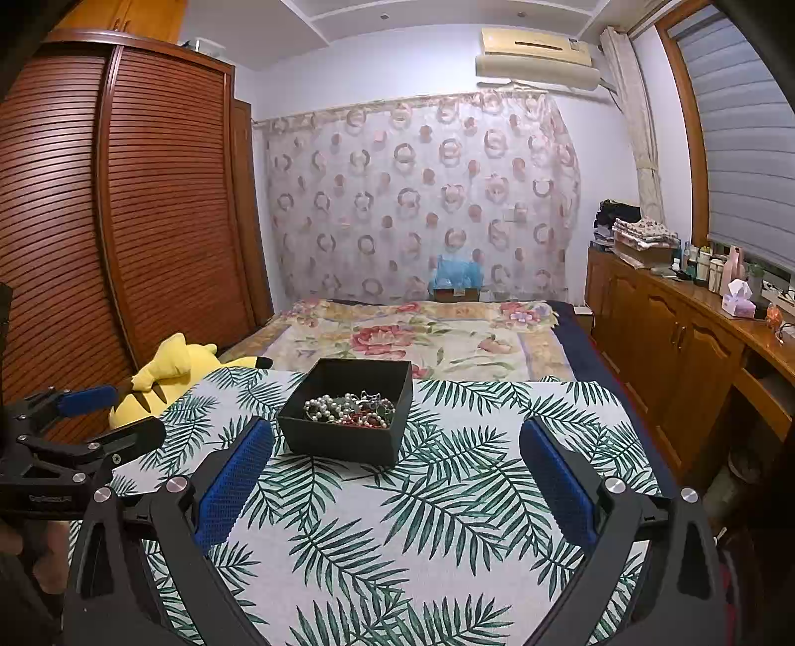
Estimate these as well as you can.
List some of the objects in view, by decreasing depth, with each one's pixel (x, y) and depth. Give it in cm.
blue plastic bag: [449, 274], 207.0 cm
patterned curtain: [365, 201], 201.6 cm
floral bed: [511, 341], 114.0 cm
yellow plush toy: [176, 365], 64.7 cm
black box: [335, 377], 41.0 cm

